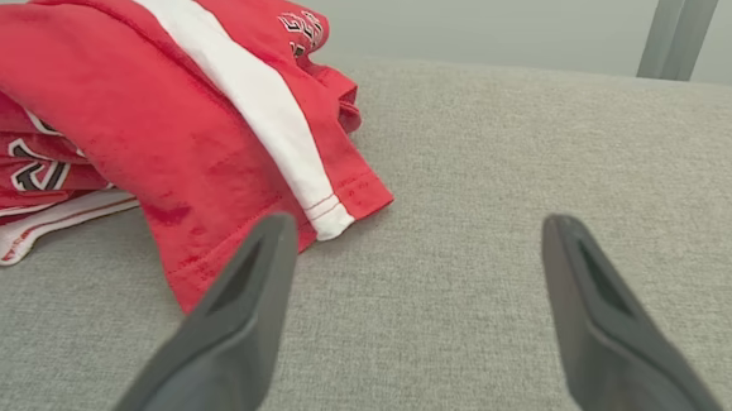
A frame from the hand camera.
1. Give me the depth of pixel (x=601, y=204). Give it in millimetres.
Estimated at 319 mm.
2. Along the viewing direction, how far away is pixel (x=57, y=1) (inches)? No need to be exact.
Looks like 12 in.
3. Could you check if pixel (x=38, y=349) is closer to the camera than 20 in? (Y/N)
Y
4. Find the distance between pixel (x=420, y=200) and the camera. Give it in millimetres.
About 319 mm from the camera.
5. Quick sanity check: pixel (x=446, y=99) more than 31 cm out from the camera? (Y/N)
Y
